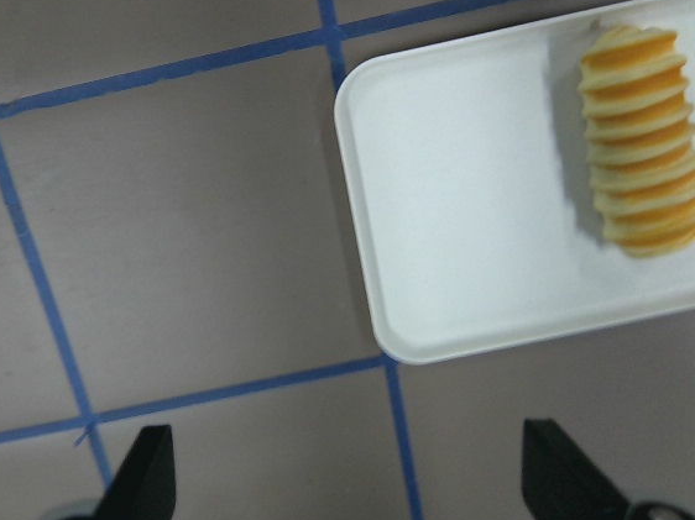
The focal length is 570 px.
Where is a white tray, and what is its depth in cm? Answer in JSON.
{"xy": [485, 253], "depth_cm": 41.6}
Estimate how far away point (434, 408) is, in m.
0.453
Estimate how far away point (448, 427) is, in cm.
45.8
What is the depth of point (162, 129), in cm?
38.8
